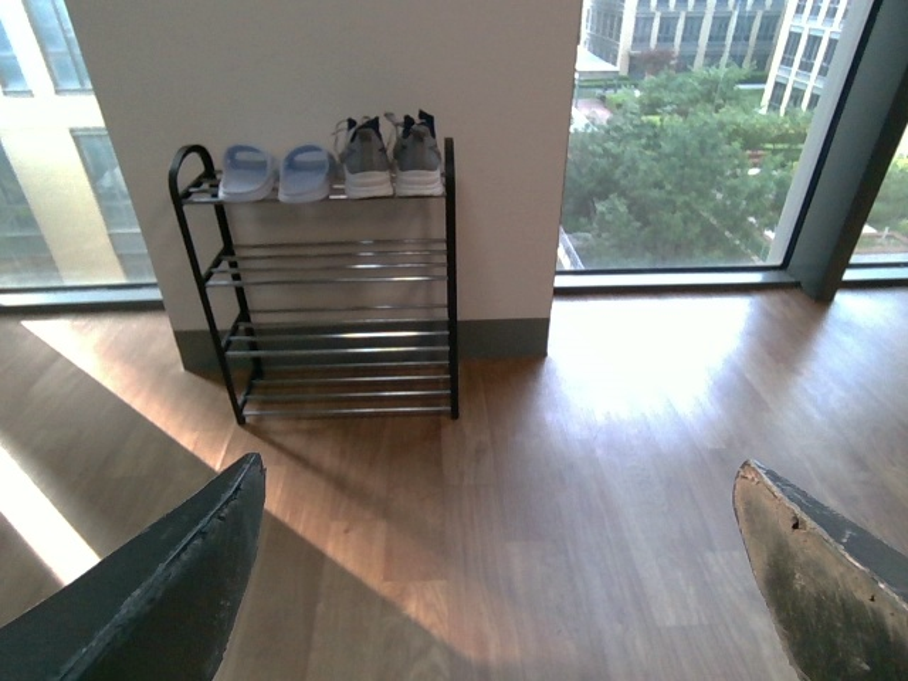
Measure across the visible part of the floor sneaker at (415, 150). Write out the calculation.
True size ≈ 15.6 cm
Endpoints: (411, 116), (421, 195)
Apparent size = √((421 - 411)² + (195 - 116)²) = 80 px
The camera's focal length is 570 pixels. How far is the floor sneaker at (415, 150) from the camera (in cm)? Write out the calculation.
Distance from the camera = focal length × true size / apparent size = 570 × 15.6 / 80 = 111.2 cm
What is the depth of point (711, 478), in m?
1.11
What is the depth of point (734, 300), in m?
1.74
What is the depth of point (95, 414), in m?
1.25
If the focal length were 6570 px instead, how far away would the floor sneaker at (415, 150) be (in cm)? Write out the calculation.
Distance from the camera = focal length × true size / apparent size = 6570 × 15.6 / 80 = 1281.2 cm
